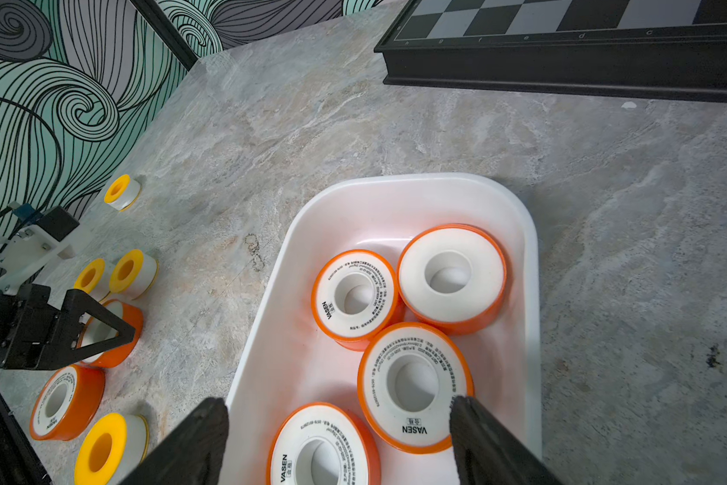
the orange-rimmed white-faced spool at (414, 373) z distance from camera = 0.19 metres
the orange-rimmed sealing tape at (68, 399) distance along gripper axis = 0.14 metres
distance, fingertips to the white storage box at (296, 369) = 0.13 metres
side offset from the fingertips to the orange-rimmed white-faced spool at (414, 373) = 0.05 metres right
